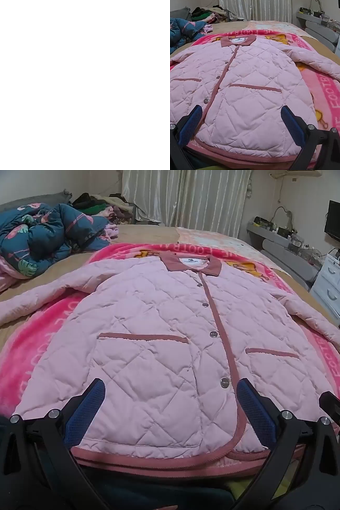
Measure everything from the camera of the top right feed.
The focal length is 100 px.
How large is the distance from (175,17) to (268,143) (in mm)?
2240

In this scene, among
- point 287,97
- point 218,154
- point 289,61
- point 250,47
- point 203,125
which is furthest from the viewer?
point 250,47

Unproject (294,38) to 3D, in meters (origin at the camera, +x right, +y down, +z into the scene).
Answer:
(0.309, -0.340, 0.633)

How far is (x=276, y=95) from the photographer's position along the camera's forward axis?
234 mm

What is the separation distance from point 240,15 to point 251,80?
9.214ft

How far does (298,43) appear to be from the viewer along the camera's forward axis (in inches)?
23.34

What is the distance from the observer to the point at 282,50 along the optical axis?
1.357 ft

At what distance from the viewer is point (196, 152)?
143mm

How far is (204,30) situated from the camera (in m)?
0.896

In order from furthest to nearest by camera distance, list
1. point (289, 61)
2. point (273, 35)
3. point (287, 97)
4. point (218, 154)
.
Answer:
point (273, 35), point (289, 61), point (287, 97), point (218, 154)

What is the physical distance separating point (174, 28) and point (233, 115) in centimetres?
104.6

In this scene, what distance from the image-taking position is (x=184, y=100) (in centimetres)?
21.3

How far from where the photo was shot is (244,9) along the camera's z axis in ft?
6.816

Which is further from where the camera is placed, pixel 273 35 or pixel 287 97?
pixel 273 35

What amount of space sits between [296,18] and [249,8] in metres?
1.412

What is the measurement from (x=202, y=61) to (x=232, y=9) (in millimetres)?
2703

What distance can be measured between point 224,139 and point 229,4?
3.040 m

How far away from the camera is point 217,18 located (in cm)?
178.4

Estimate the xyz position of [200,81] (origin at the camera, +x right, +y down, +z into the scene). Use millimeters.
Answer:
(-172, -10, 270)

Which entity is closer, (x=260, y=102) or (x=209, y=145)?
(x=209, y=145)

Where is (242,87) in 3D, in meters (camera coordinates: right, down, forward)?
(-0.033, 0.007, 0.251)

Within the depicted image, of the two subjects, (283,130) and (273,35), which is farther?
(273,35)

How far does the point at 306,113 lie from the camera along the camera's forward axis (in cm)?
19.7
